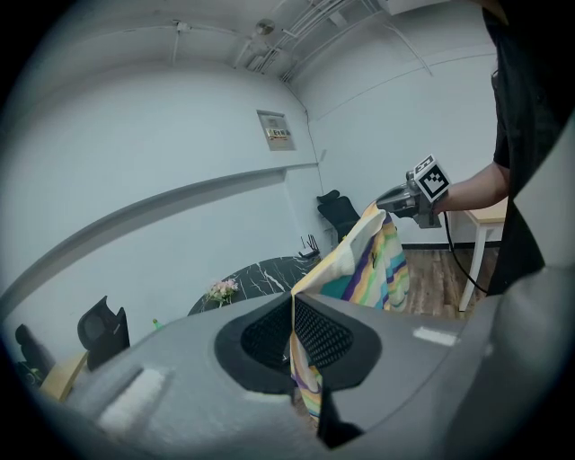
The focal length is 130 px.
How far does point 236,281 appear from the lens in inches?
32.89

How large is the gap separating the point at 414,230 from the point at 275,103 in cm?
248.6

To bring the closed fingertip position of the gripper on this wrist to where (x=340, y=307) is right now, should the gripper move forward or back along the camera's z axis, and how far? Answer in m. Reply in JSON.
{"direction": "back", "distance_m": 0.034}

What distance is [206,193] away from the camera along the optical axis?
43.03 inches

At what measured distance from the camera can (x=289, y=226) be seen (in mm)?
1702

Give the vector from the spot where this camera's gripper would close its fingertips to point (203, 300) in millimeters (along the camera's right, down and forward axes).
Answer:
(-542, 410, 582)

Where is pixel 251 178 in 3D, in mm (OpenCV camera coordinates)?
(-422, -508, 1389)

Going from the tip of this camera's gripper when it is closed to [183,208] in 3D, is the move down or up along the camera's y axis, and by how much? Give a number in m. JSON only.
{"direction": "up", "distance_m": 0.192}

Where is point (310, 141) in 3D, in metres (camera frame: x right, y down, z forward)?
(0.303, -1.272, 1.856)

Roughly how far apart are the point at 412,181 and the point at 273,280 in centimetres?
74.0

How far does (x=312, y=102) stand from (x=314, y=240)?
2.07 m

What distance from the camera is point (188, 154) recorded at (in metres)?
0.86

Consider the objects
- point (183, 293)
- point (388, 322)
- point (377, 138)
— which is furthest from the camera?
point (377, 138)

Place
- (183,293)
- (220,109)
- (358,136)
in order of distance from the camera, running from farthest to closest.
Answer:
(358,136) > (220,109) > (183,293)

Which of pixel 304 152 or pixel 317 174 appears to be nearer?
pixel 304 152

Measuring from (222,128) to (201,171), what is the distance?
18.98 inches

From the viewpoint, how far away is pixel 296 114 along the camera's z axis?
66.90 inches

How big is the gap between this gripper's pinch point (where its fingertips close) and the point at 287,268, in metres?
0.74

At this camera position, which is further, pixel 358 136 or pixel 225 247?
pixel 358 136

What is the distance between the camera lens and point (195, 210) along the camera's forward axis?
1.03 metres

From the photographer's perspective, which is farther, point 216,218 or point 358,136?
point 358,136

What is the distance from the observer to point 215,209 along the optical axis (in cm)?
114.2

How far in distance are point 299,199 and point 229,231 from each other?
0.94 meters

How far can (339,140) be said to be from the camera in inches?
65.30

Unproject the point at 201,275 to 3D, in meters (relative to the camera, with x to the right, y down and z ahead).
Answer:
(-0.767, 0.434, 1.017)

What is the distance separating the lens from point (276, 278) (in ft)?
2.42

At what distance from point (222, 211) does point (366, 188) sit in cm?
175.6
